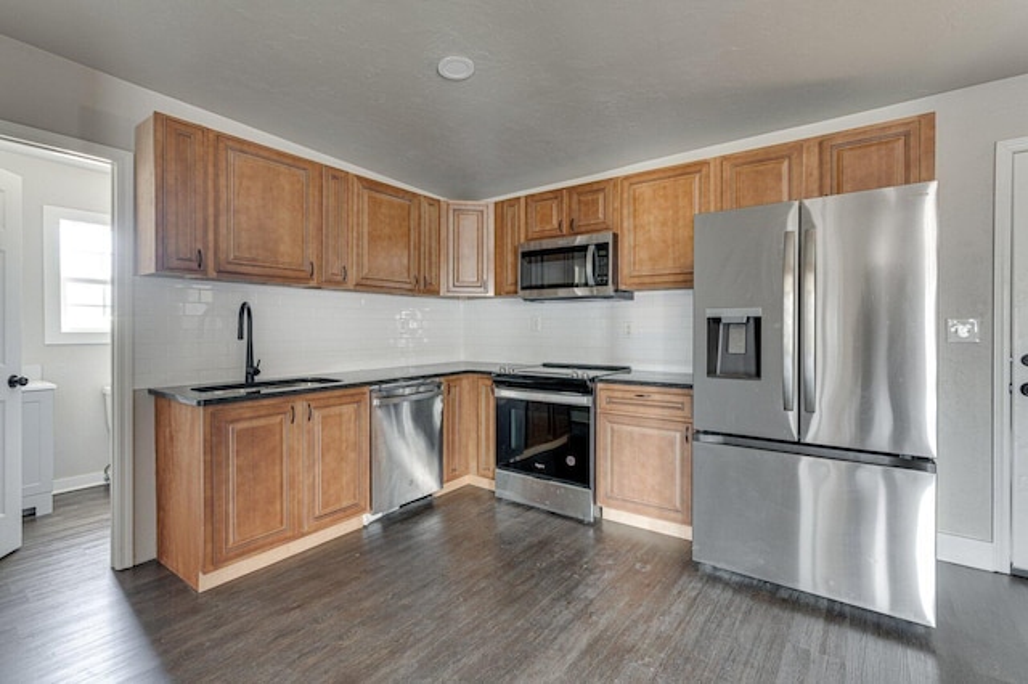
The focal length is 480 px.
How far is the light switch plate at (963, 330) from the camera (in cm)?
259.0
